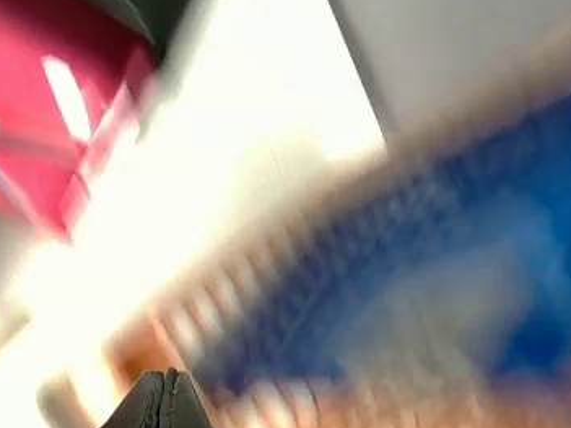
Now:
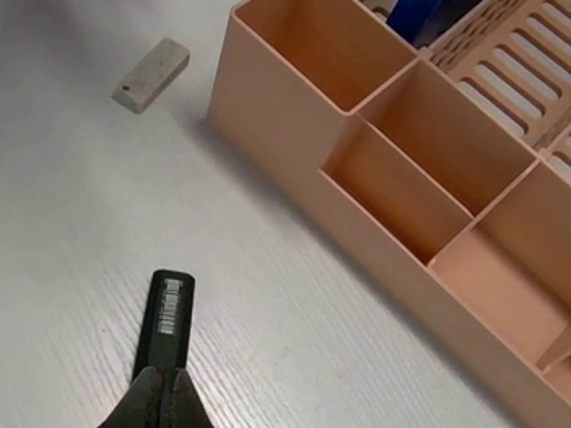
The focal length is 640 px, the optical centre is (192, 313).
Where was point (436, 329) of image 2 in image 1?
out of view
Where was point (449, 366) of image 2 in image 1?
out of view
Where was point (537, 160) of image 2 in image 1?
out of view
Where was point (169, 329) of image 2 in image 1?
out of view
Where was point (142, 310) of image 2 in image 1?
out of view
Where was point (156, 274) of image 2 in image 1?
out of view
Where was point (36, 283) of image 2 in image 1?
out of view
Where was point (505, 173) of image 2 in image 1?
out of view
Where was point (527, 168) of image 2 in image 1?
out of view
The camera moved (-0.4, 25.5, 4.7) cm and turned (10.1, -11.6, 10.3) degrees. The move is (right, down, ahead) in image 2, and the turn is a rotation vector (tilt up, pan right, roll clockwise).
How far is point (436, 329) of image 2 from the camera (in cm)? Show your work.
Match in image 1: out of view, so can't triangulate
Estimated depth ≈ 36.4 cm
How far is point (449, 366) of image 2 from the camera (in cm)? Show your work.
Match in image 1: out of view, so can't triangulate
Estimated depth ≈ 36.5 cm
